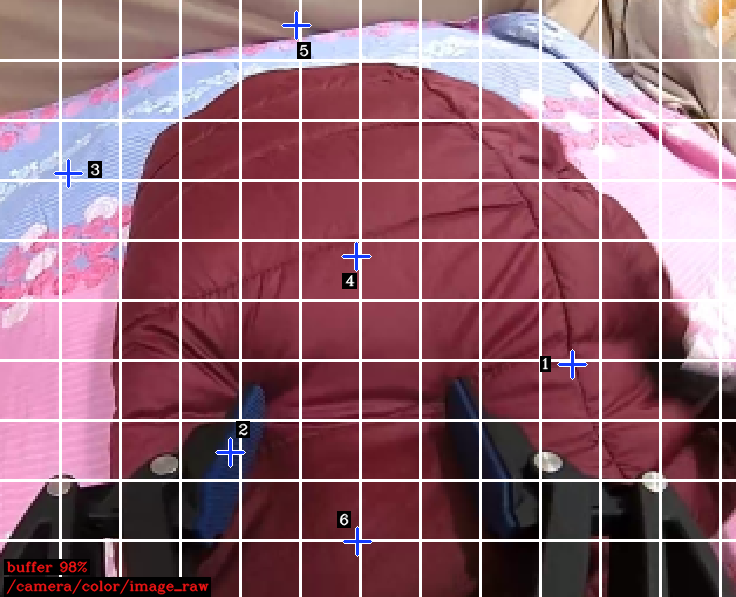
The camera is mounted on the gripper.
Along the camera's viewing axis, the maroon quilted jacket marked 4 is 13.2 cm out.
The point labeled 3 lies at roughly 32.3 cm from the camera.
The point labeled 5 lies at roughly 46.7 cm from the camera.
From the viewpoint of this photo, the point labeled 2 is 8.1 cm away.
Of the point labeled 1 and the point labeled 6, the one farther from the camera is the point labeled 1.
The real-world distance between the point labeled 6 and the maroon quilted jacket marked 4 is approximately 9.0 cm.
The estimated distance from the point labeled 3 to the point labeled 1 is 47.8 cm.
